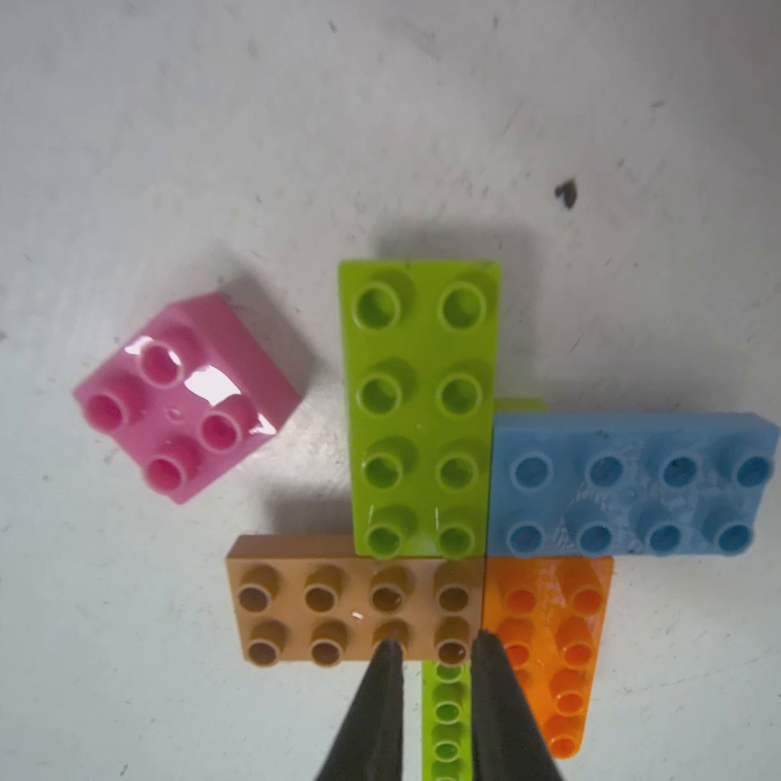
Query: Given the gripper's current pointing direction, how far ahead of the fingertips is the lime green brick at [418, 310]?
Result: around 1.9 cm
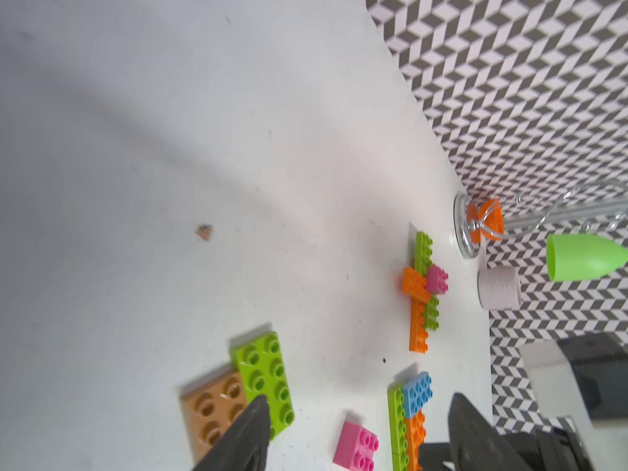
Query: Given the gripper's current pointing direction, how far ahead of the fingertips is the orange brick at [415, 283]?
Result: around 24.3 cm
